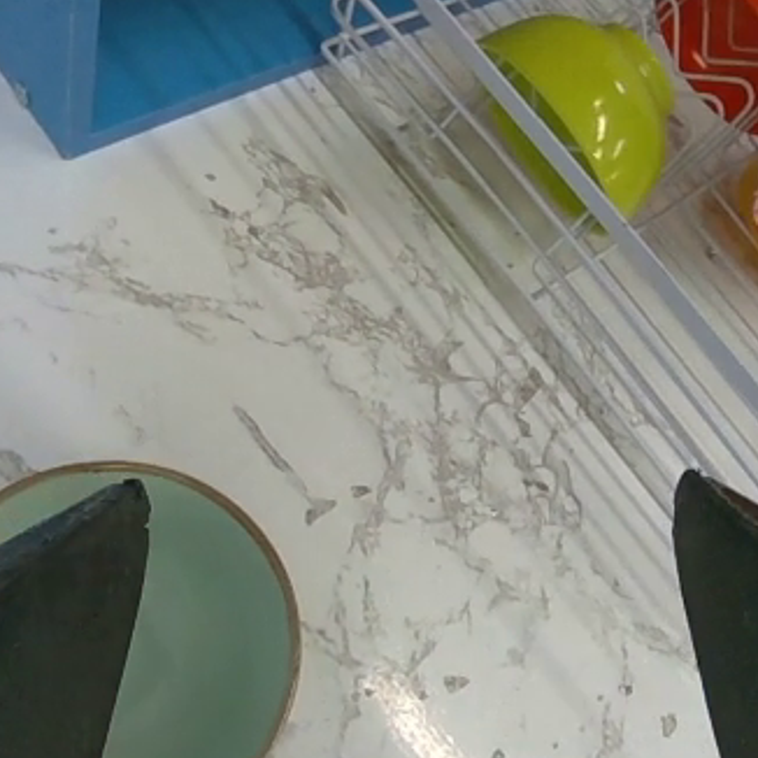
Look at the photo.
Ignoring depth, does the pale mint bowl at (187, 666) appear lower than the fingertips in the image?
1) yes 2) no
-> 1)
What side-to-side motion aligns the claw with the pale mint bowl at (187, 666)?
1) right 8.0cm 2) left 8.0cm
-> 2)
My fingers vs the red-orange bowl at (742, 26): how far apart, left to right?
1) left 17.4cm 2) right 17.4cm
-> 2)
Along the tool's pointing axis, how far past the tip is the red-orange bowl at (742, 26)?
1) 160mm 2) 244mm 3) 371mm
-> 3)
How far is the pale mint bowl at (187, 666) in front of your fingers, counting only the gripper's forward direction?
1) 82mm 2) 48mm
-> 2)
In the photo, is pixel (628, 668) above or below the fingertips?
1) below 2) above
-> 1)
